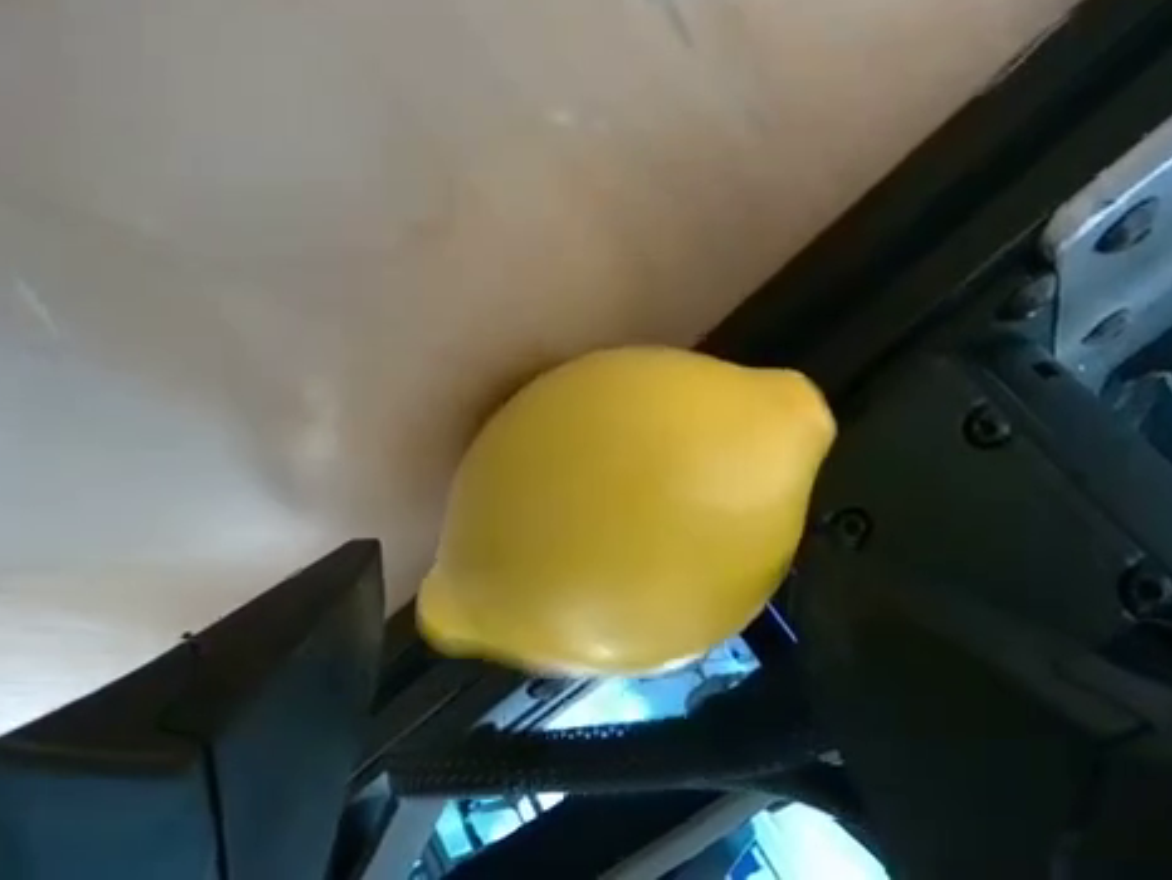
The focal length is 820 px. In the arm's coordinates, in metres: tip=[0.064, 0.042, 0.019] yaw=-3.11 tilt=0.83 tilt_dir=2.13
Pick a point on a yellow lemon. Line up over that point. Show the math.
Yellow lemon: pixel (630, 509)
Where the gripper would land: (586, 569)
Offset right in the image: about 0.007 m
Offset up in the image: about 0.007 m
Image right, in the arm's axes = (cos(yaw), sin(yaw)) = (cos(-3.11), sin(-3.11)) = (-1.000, -0.032)
Image up, in the arm's axes = (-sin(yaw), cos(yaw)) = (0.032, -1.000)
Move = offset right * image right + offset up * image up = 0.007 * (-1.000, -0.032) + 0.007 * (0.032, -1.000) = (-0.007, -0.007) m
New position = tip + move = (0.064, 0.042) + (-0.007, -0.007) = (0.057, 0.035) m
Distance to move = sqrt((-0.007)^2 + (-0.007)^2) = 0.010 m
Lined up to begin with (within 0.02 m)? 0.010 < 0.02, so yes
